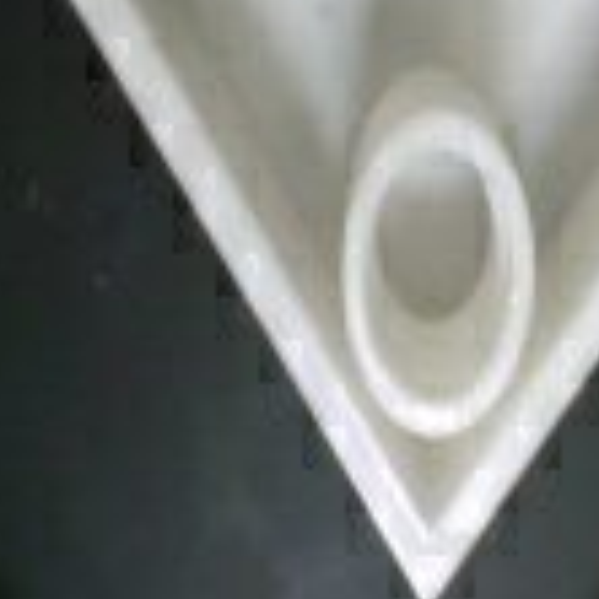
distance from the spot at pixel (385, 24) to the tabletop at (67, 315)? 7.2 cm
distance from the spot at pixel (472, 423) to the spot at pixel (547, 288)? 2.0 cm
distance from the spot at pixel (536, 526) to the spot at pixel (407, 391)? 5.0 cm
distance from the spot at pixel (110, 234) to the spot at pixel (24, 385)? 2.6 cm
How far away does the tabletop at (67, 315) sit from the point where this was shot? 17.8 cm
